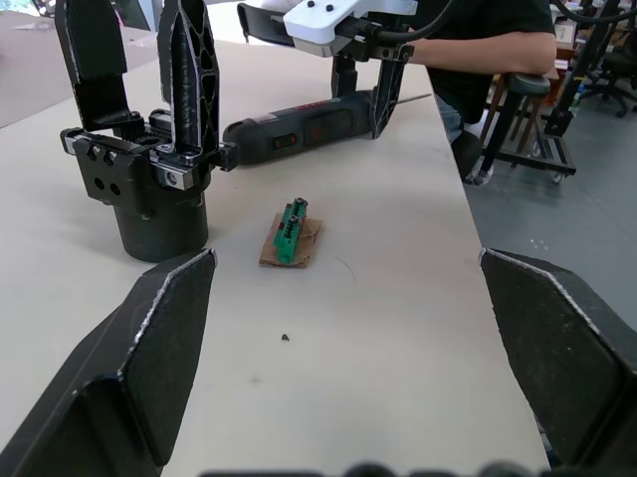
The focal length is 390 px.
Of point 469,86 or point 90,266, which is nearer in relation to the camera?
point 90,266

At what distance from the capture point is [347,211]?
27.7cm

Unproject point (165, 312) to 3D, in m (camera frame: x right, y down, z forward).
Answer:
(-0.027, 0.015, 0.072)

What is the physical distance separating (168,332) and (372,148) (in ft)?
1.053

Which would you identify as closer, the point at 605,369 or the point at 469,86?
the point at 605,369

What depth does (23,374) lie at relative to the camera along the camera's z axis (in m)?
0.158

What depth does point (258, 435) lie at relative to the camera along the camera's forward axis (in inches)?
5.67

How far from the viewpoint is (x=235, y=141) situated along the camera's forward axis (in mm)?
309

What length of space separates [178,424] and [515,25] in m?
1.004

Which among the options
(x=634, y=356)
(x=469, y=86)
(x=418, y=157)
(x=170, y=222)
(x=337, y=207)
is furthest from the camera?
(x=469, y=86)

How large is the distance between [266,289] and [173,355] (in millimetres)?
134

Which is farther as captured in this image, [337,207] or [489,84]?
[489,84]

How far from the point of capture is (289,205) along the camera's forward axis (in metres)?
0.254

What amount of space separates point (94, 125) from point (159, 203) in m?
0.054

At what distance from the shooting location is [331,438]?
5.69 inches

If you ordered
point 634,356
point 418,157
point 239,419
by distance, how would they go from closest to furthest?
point 634,356, point 239,419, point 418,157

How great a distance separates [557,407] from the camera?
2.74 inches

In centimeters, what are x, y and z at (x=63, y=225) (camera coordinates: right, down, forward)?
(-15.5, -0.4, 24.1)

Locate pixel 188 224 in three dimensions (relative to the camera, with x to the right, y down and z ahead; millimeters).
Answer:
(-68, -5, 211)

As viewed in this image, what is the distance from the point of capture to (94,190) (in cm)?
19.3

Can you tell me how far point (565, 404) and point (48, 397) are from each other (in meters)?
0.084

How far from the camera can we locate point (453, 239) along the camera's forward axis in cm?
25.6

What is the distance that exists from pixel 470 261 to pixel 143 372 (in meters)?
0.212
